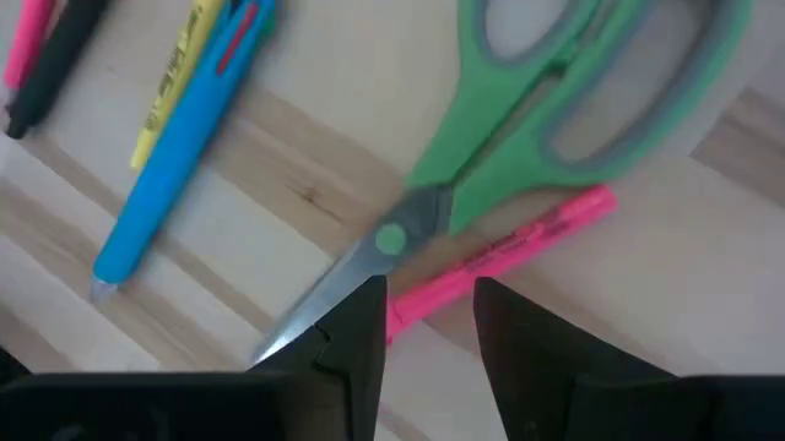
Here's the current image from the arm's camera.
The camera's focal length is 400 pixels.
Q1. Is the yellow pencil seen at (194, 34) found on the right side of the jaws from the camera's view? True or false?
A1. False

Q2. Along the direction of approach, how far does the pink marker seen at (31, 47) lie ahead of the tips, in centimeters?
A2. 8.0 cm

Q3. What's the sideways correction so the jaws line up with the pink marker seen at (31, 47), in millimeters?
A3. Left 158 mm

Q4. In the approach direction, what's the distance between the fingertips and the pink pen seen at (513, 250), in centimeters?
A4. 1.8 cm

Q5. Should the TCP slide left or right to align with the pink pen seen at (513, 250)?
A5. Right

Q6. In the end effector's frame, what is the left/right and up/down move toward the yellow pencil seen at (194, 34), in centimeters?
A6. Left 8.0 cm and up 6.9 cm

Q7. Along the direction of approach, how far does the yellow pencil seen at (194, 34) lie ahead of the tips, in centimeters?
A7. 5.5 cm

